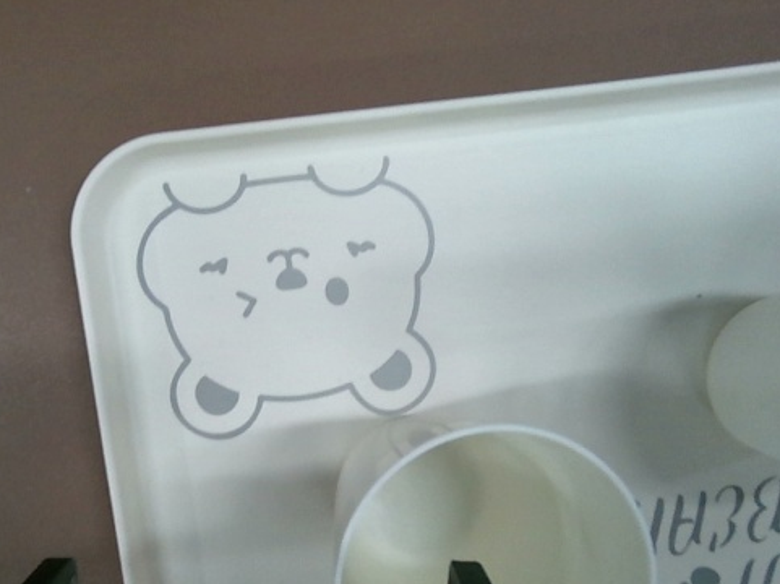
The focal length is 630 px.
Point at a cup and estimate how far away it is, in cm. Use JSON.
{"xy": [762, 354], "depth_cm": 20.2}
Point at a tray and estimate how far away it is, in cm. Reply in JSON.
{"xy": [535, 260], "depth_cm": 22.4}
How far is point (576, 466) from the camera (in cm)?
16.8
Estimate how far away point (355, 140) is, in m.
0.22
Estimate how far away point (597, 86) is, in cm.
21.3
